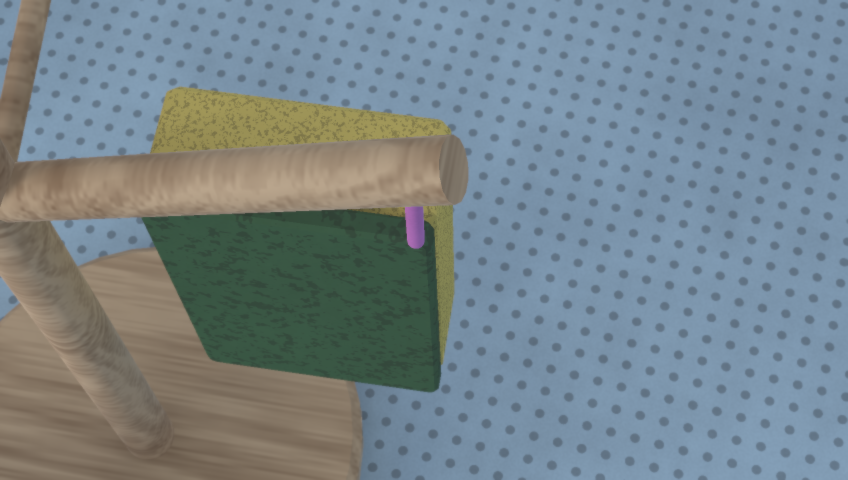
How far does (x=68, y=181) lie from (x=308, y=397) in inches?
8.00

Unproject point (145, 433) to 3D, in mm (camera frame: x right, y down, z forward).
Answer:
(-88, 61, 454)

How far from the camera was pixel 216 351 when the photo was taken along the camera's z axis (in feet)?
1.250

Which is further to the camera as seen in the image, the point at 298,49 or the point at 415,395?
the point at 298,49

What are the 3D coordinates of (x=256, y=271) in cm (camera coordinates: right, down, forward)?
(-3.8, 0.7, 32.4)

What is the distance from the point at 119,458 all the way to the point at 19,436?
1.39 inches

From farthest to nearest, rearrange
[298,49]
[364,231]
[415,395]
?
[298,49]
[415,395]
[364,231]

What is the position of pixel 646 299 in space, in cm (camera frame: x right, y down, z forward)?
(8.0, 2.1, 51.3)

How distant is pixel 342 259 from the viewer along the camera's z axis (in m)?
0.310

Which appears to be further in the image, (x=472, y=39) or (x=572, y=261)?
(x=472, y=39)

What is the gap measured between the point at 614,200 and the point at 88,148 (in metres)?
0.199

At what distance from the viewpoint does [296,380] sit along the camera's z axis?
48.8cm

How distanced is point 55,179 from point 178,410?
7.85 inches

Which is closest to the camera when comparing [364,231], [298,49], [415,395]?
[364,231]

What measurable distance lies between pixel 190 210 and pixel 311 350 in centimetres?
8.9

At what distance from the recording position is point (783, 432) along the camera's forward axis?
492mm

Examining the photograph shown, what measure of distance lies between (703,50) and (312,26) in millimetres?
152

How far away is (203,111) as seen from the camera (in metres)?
0.310

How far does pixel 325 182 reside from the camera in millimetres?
270

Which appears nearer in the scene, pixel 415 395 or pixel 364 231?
pixel 364 231

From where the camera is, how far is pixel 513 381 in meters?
0.502

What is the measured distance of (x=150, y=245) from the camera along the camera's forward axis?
0.526 metres

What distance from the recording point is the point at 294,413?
484 mm
